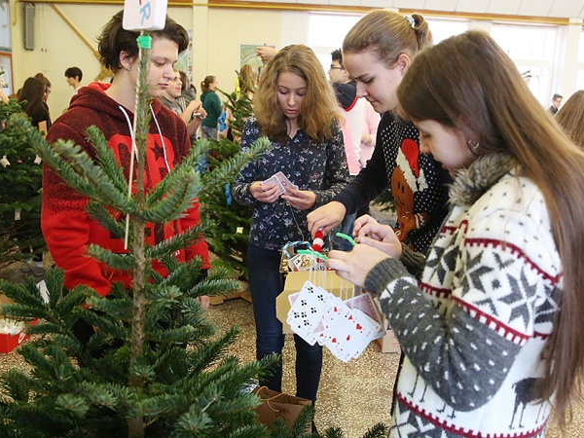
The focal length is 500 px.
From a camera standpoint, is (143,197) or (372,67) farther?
(372,67)

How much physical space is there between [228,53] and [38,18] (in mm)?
3996

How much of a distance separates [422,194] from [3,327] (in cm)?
291

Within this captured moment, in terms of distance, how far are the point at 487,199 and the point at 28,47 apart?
38.2ft

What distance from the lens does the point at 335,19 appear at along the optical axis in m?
10.3

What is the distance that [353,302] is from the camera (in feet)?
3.96

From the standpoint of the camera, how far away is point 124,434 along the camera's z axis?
98 cm

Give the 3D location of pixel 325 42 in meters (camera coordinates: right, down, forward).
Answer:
(0.69, -3.63, 10.38)

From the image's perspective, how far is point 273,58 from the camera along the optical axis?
86.8 inches

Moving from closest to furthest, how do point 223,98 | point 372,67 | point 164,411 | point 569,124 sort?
1. point 164,411
2. point 372,67
3. point 569,124
4. point 223,98

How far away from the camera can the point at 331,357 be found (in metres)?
3.23

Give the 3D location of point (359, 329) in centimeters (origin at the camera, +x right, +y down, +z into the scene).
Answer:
(16, 26, 119)

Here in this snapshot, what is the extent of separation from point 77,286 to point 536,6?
1153 centimetres

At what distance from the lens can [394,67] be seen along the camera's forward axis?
1.59m

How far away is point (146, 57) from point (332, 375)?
2.55m

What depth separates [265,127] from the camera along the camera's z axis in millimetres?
2132

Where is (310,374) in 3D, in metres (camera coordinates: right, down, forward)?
(0.08, 0.67, 2.18)

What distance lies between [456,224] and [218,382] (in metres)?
0.53

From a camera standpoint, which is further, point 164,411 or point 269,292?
point 269,292

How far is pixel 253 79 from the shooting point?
14.9 feet

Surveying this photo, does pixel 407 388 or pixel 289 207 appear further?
pixel 289 207

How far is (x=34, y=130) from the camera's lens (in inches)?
29.6

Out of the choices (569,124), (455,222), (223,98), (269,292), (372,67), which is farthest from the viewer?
(223,98)
